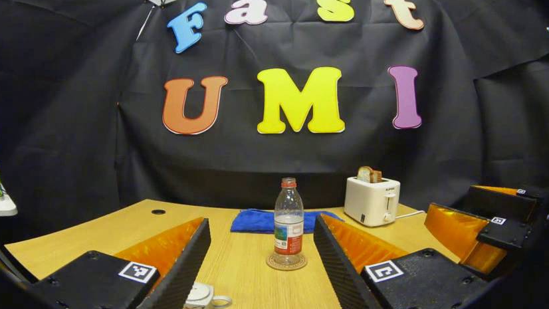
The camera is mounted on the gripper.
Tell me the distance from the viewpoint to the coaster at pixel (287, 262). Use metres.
0.406
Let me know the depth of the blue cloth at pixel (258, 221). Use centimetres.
64.0
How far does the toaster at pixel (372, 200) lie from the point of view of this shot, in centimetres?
56.9
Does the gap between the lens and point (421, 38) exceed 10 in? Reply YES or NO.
YES
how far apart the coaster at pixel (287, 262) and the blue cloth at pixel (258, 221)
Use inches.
9.8
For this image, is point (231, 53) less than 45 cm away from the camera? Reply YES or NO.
NO
